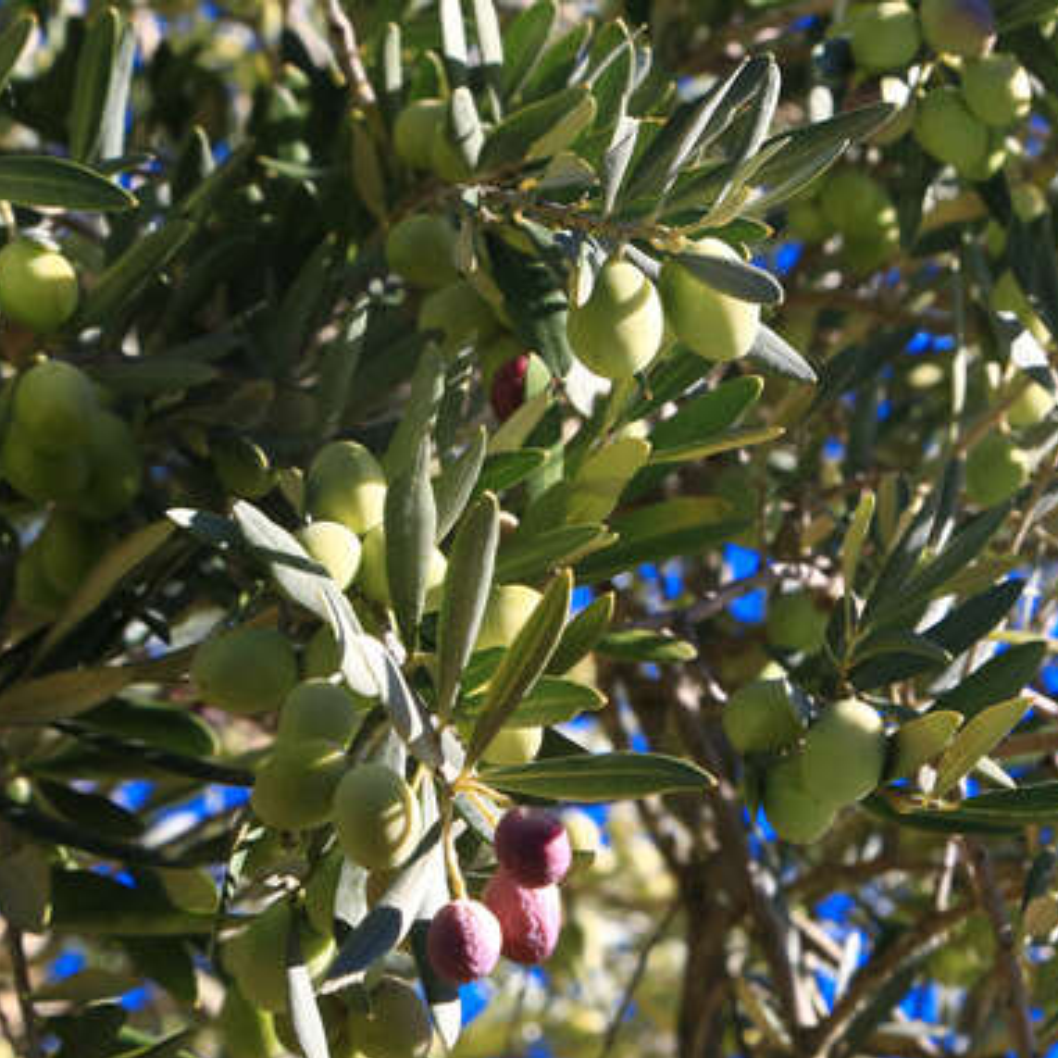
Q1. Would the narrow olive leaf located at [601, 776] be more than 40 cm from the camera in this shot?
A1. yep

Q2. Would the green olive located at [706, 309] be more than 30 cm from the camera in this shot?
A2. yep

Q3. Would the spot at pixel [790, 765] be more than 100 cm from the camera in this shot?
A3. nope

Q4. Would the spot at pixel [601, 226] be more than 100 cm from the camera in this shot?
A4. nope

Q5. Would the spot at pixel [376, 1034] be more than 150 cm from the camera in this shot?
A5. nope

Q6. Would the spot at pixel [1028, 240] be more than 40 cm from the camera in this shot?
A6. yep

